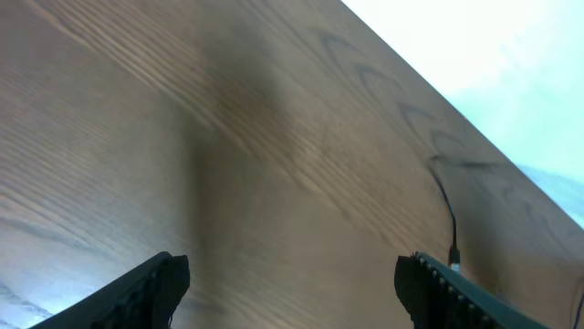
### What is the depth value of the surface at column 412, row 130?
The depth is 56.0 centimetres.

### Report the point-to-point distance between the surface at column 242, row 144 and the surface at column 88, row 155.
About 17.4 centimetres.

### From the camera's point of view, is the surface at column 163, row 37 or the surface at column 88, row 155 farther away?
I'd go with the surface at column 163, row 37.

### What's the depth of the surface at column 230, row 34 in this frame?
Roughly 42.4 centimetres from the viewpoint.

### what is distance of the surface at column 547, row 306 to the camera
64.7 centimetres.

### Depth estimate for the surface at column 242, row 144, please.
Approximately 40.0 centimetres.

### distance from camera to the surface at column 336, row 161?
46.5 centimetres, roughly.

